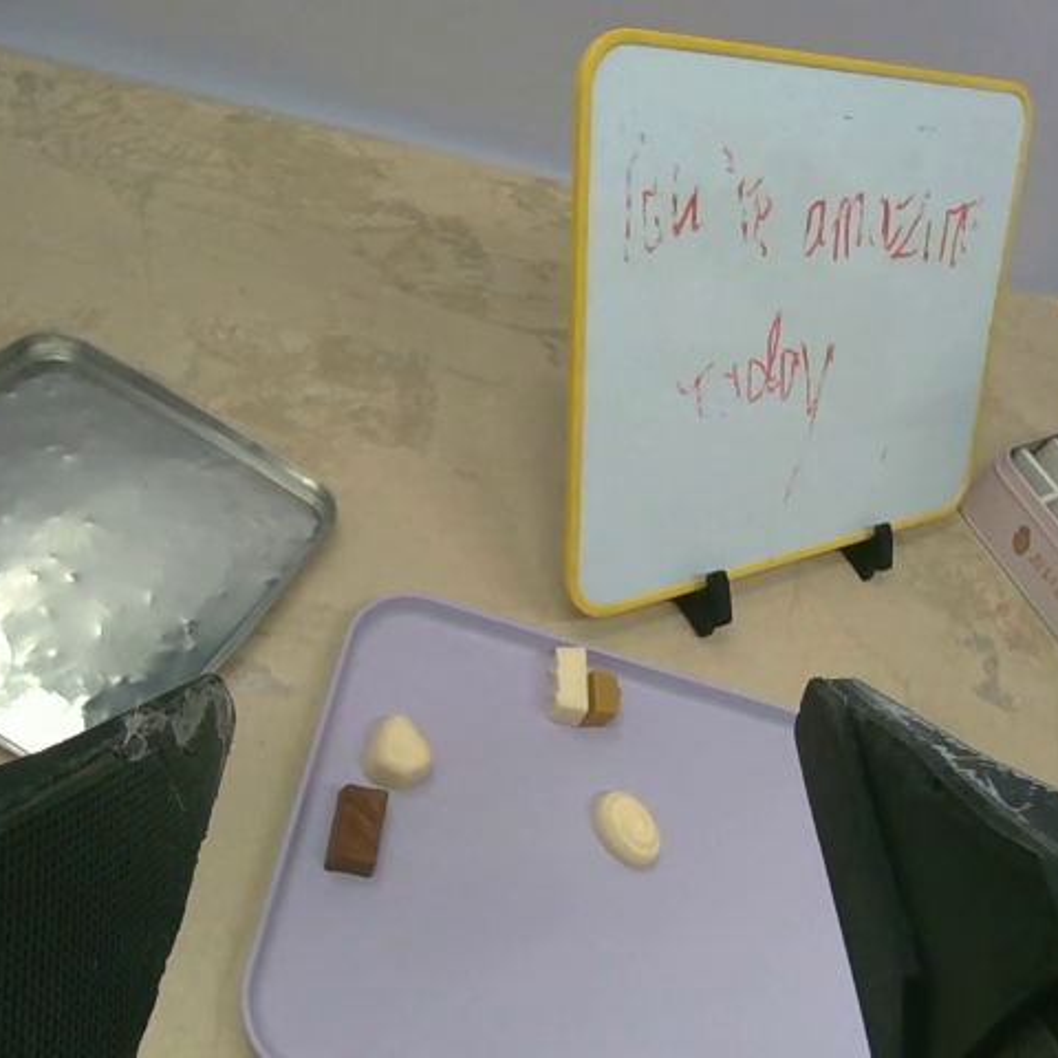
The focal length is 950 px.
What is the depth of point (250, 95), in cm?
67.1
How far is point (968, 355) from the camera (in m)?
0.624
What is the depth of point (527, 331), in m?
0.643
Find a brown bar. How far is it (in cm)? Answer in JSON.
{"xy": [360, 814], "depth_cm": 40.0}
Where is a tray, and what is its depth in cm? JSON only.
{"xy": [42, 545], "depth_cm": 42.5}
